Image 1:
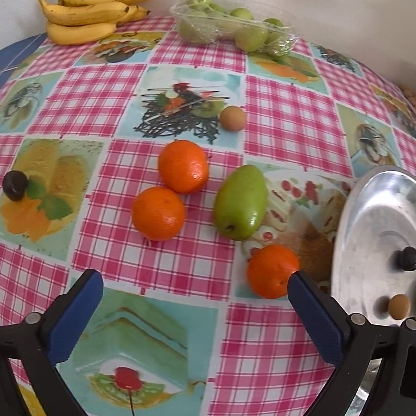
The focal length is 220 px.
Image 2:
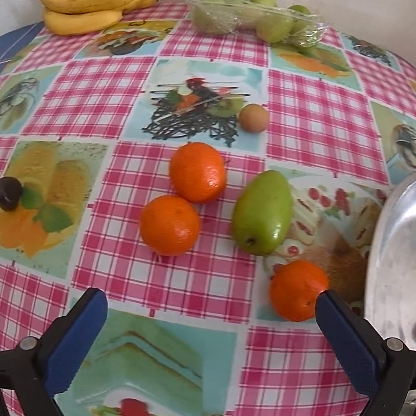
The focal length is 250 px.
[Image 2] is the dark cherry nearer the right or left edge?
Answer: left
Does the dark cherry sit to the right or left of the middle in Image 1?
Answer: left
